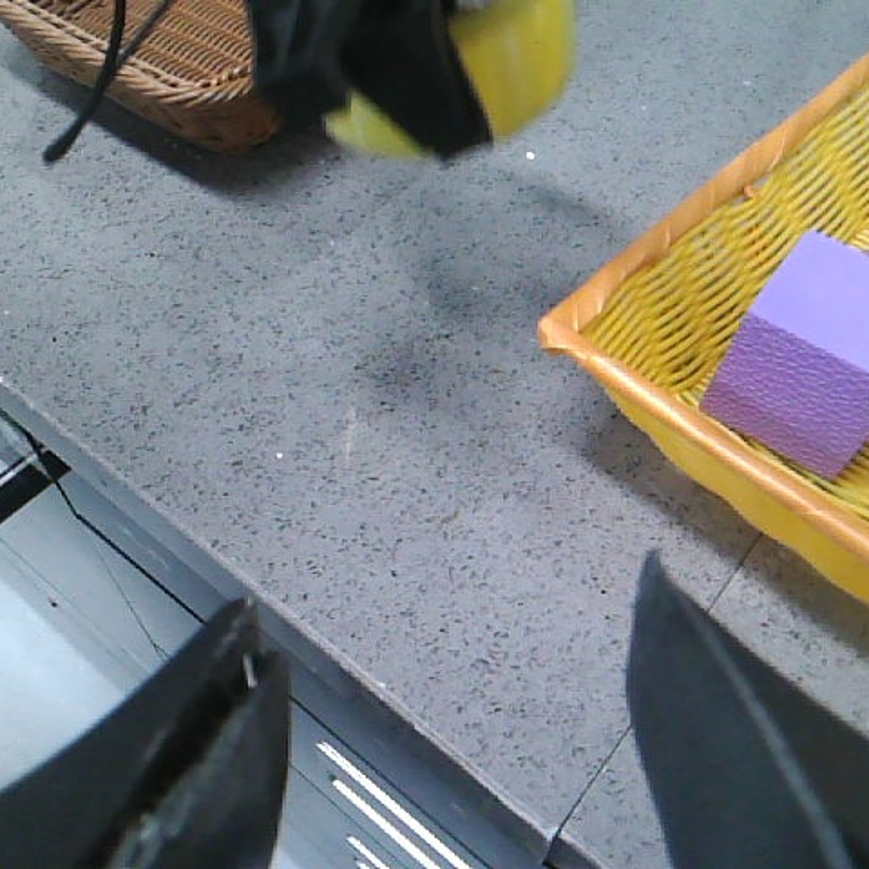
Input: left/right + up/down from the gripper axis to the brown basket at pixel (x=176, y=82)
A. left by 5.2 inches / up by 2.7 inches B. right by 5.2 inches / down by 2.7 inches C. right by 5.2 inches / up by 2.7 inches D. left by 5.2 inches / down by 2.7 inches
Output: A
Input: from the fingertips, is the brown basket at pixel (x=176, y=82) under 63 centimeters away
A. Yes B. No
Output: A
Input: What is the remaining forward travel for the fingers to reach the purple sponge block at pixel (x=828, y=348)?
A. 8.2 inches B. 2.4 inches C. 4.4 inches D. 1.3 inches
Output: A
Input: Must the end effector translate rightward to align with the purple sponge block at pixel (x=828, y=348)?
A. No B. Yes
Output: B
